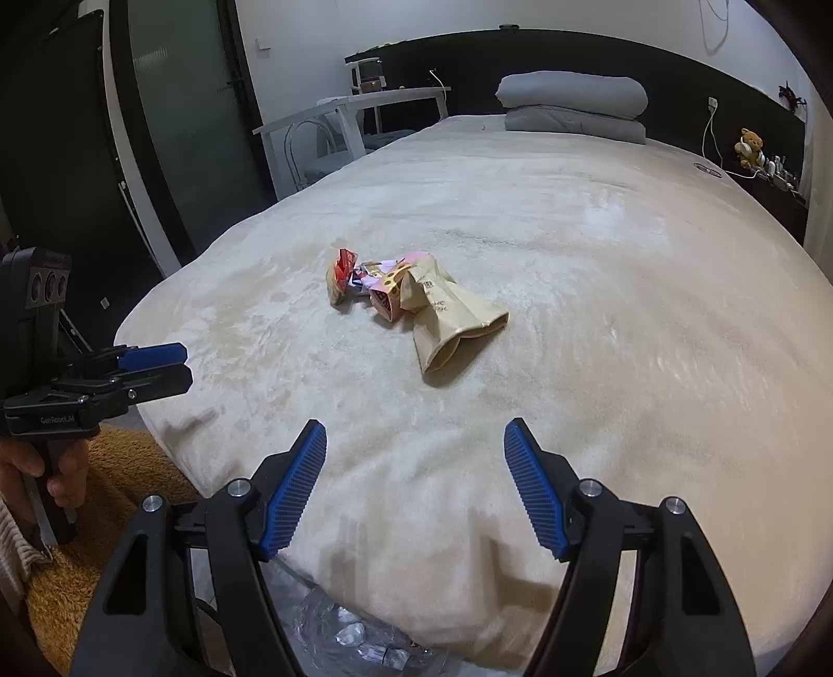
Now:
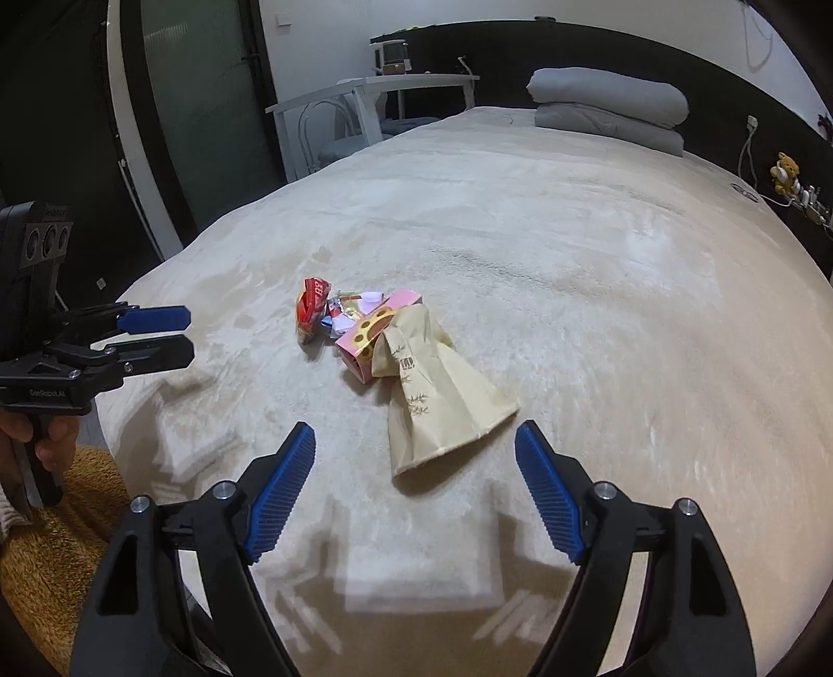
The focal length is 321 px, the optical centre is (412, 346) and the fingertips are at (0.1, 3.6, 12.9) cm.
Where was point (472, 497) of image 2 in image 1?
[485, 378]
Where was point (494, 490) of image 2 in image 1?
[499, 372]
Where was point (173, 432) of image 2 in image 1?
[223, 386]
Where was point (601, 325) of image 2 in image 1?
[563, 267]
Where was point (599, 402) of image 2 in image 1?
[566, 310]
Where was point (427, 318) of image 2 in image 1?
[436, 265]
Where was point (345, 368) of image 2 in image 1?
[375, 313]
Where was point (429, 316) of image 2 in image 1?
[437, 263]
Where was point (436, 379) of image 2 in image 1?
[449, 294]
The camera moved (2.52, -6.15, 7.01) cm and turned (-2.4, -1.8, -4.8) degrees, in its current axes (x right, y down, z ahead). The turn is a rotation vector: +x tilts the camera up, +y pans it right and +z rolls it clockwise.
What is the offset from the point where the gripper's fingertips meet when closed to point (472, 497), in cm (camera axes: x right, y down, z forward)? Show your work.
Match in image 1: (485, 378)
Lens distortion: too large to triangulate
Estimated depth ≈ 15.4 cm
Right of the camera ≈ 3.2 cm
Down from the camera ≈ 8.0 cm
Offset = (right, down, depth) − fingertips = (3.2, 8.0, 15.4) − (0.1, 3.6, 12.9) = (3.1, 4.4, 2.5) cm
Would the fingertips close on that exact spot? no
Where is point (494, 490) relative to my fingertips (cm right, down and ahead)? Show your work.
Match in image 1: (499, 372)
Lens distortion: too large to triangulate
Estimated depth ≈ 15.3 cm
Right of the camera ≈ 4.4 cm
Down from the camera ≈ 7.6 cm
Offset = (right, down, depth) − fingertips = (4.4, 7.6, 15.3) − (0.1, 3.6, 12.9) = (4.3, 4.0, 2.4) cm
Would the fingertips close on that exact spot? no
